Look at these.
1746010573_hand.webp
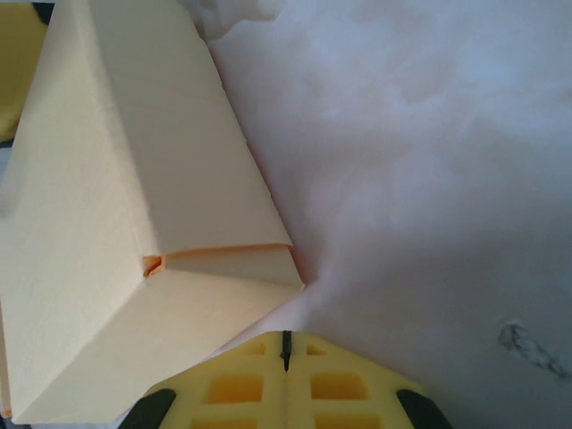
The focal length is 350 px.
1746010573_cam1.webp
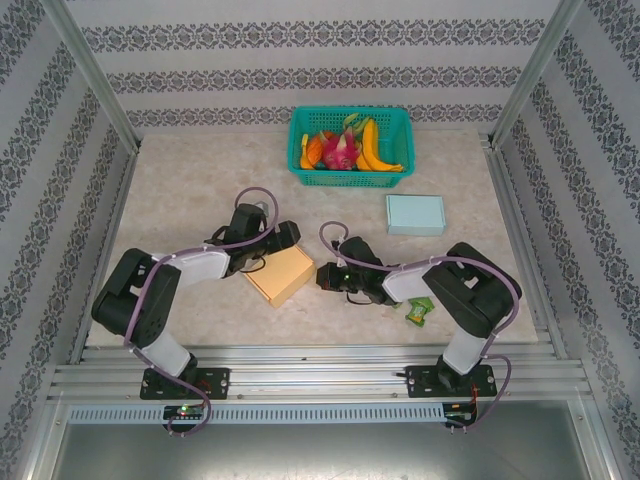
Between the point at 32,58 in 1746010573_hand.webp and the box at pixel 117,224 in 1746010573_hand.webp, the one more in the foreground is the box at pixel 117,224 in 1746010573_hand.webp.
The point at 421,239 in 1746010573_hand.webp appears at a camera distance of 7.5 centimeters.
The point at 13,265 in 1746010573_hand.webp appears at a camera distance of 14.3 centimeters.
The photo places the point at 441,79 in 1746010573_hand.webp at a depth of 7.3 centimeters.
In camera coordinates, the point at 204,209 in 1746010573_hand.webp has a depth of 8.0 centimeters.
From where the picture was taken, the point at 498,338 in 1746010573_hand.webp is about 6.5 centimeters away.
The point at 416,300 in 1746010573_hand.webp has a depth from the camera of 7.5 centimeters.
